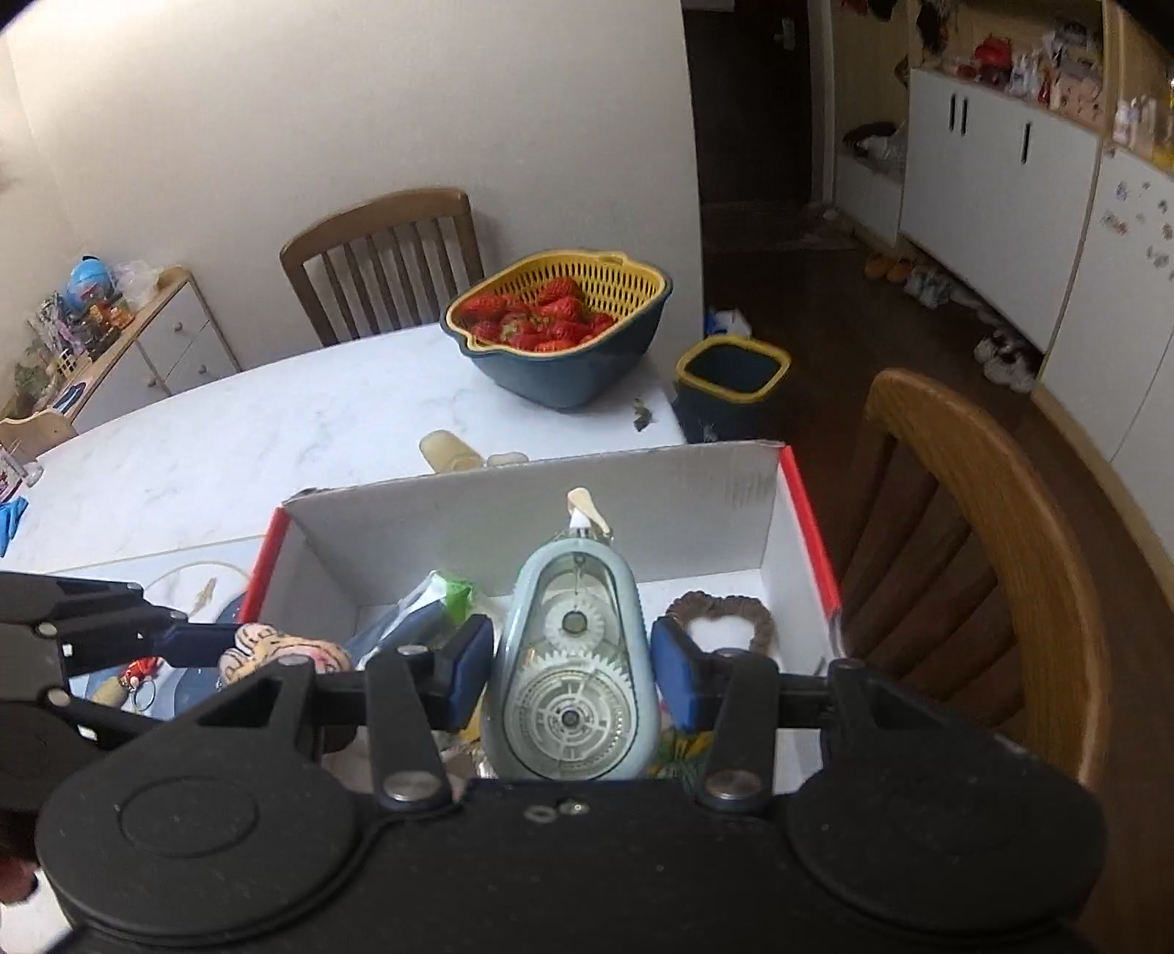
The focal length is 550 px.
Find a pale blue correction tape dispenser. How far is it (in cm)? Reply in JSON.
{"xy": [573, 661], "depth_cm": 12.7}
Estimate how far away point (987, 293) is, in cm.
150.0
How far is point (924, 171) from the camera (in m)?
1.596
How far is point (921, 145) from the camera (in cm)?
153.7
